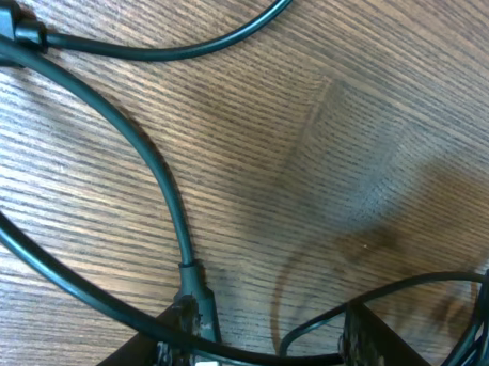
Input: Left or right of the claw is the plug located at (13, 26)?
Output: Should be left.
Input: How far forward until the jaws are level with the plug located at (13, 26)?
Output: That'd be 19 millimetres.
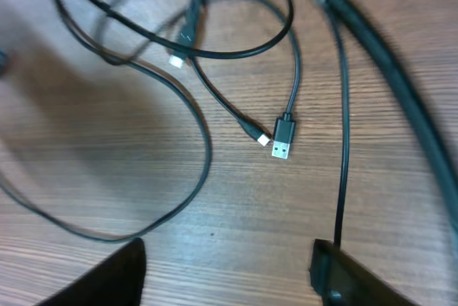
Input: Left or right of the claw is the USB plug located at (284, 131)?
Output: Should be right.
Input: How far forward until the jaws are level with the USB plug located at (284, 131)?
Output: That'd be 127 millimetres.
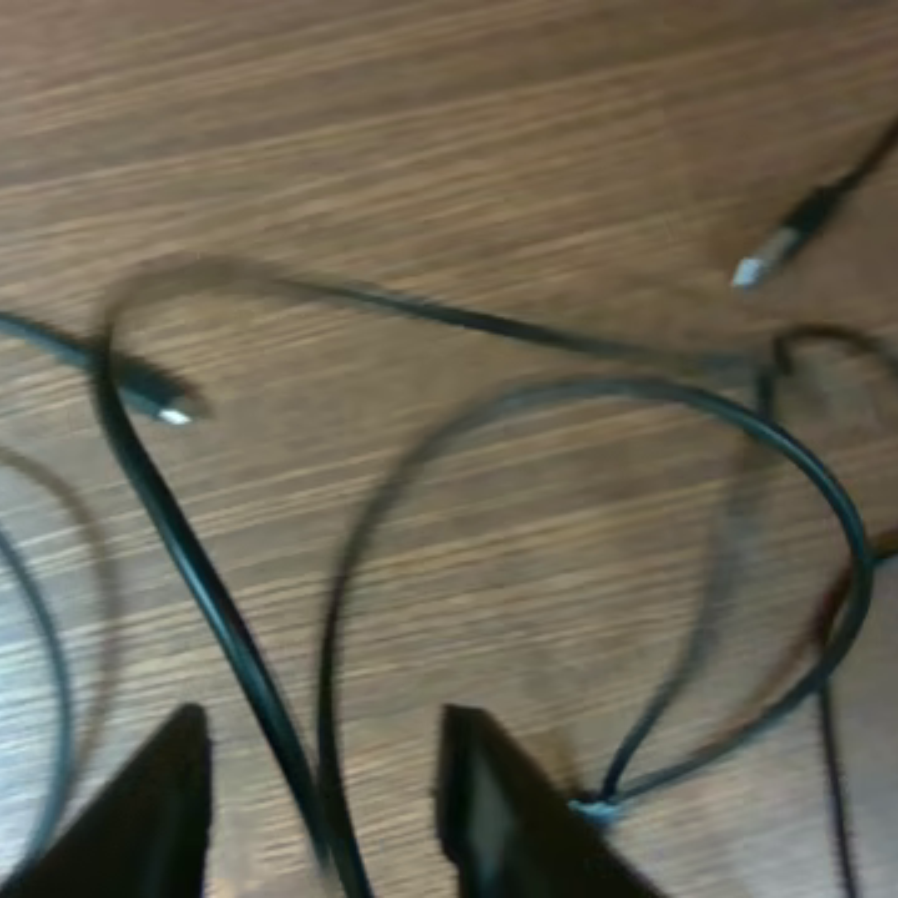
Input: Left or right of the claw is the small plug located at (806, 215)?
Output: Should be right.
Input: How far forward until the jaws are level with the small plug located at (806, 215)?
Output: That'd be 154 millimetres.
